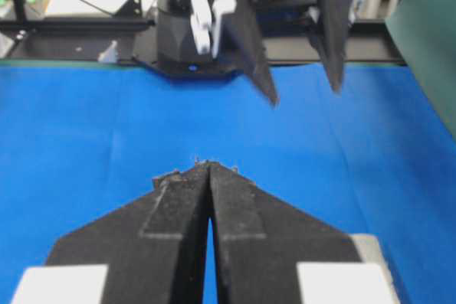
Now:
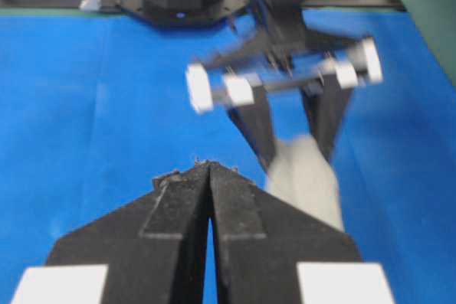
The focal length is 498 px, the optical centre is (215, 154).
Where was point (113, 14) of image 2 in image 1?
[129, 67]
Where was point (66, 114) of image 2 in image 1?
[84, 159]
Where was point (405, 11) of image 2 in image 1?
[405, 65]
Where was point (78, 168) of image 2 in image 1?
[95, 211]
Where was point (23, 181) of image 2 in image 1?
[42, 222]
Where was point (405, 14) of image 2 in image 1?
[406, 68]
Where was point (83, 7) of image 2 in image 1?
[101, 59]
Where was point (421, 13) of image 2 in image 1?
[420, 67]
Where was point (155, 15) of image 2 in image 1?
[168, 68]
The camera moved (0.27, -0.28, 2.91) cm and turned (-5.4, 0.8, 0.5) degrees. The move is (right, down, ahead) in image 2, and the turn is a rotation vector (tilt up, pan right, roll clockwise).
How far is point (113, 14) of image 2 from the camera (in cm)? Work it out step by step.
In image 1: (129, 67)
Lens distortion: small
Corrected for the turn = (129, 67) rotated by (5.4, -0.8, -0.5) degrees = (119, 18)
Disparity in x = 119 − 113 = 6 px, too small to triangulate
Estimated depth ≈ 74.0 cm
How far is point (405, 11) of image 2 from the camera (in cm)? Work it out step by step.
In image 1: (405, 65)
Lens distortion: small
Corrected for the turn = (405, 65) rotated by (5.4, -0.8, -0.5) degrees = (400, 15)
Disparity in x = 400 − 405 = -5 px, too small to triangulate
Estimated depth ≈ 77.4 cm
